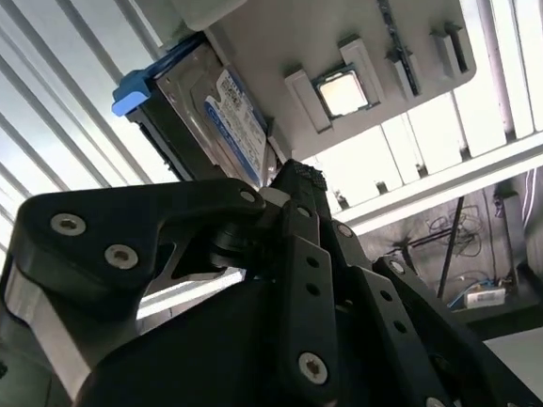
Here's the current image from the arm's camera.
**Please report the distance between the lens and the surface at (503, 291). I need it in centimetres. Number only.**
153.8

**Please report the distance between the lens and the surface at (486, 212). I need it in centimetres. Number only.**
133.6

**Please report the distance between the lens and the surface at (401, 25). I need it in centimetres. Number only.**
27.4

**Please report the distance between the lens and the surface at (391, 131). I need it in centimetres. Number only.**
32.9

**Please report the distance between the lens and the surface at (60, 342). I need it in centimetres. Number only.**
6.7

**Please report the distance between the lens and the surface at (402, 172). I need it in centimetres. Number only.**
35.0

